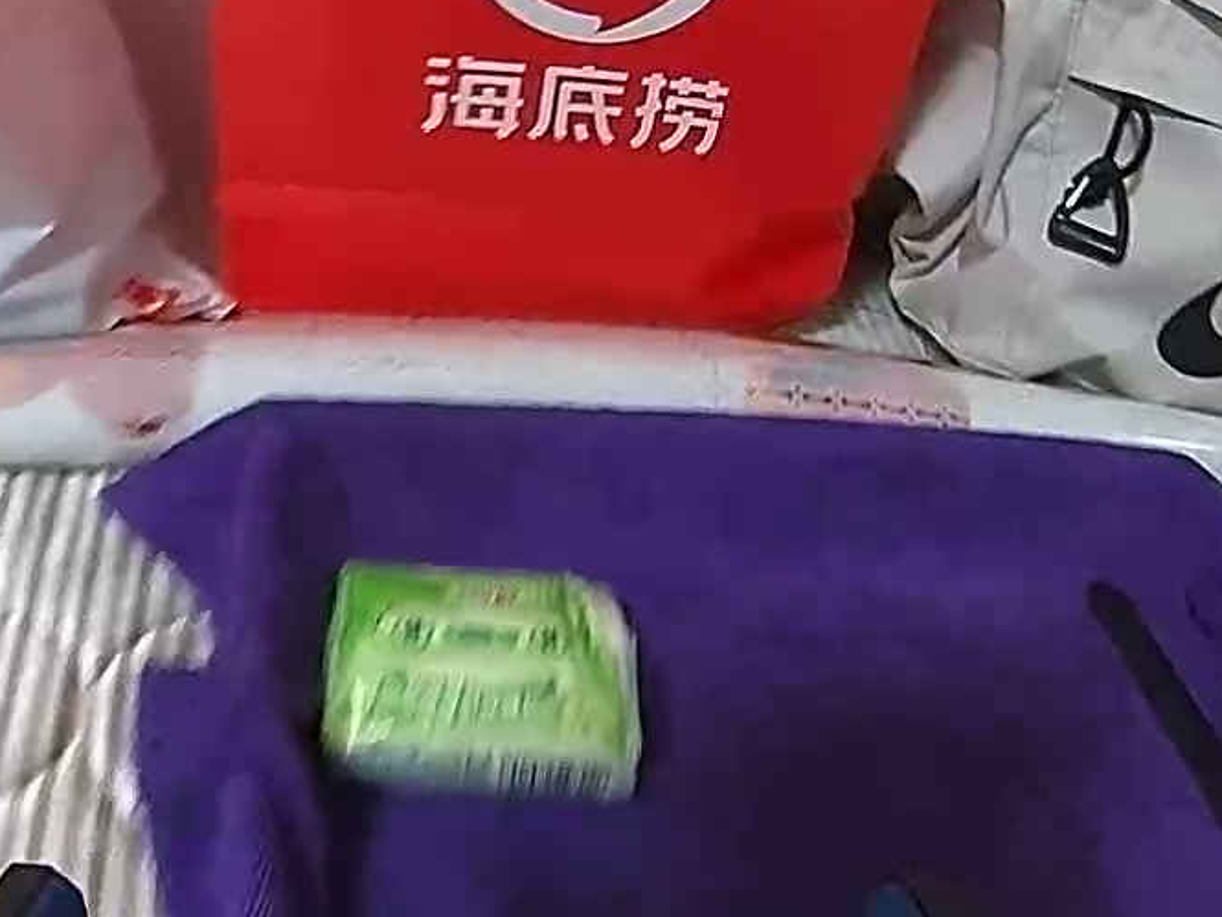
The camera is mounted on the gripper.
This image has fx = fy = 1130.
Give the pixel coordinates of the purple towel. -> (791,811)
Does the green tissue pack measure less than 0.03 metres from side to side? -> nope
